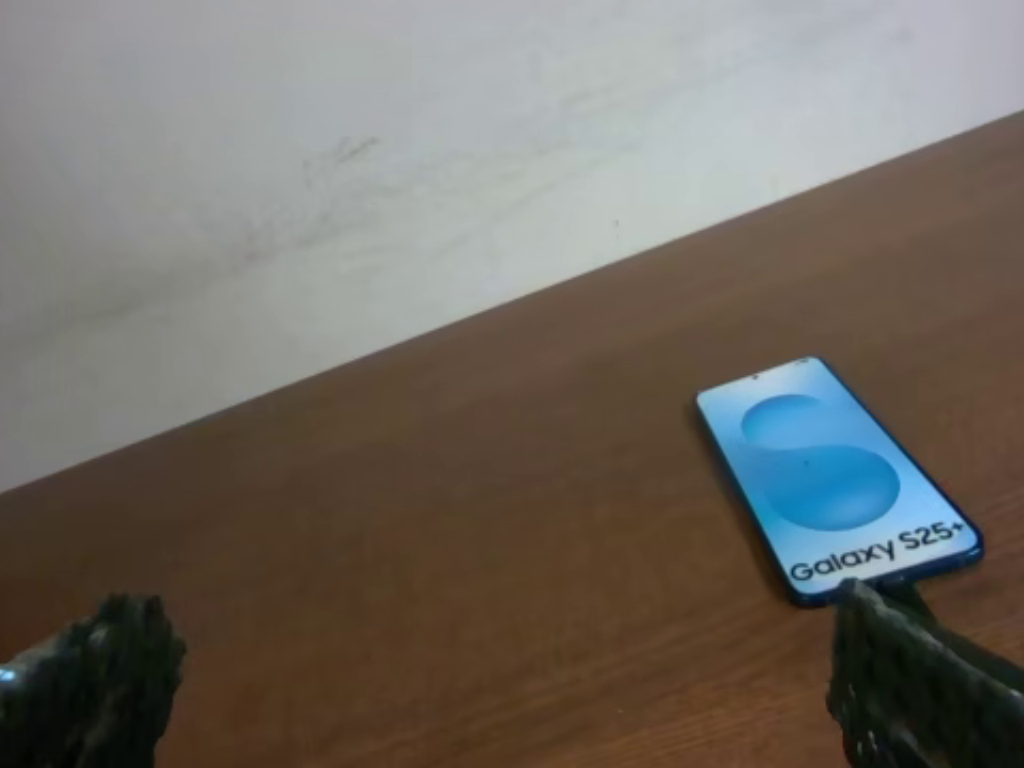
Check whether the phone measures more than 3 centimetres from side to side. Reply YES or NO.
YES
Looking at this photo, what's the depth of the phone in cm? Reply in plain English.
About 29.6 centimetres from the camera.
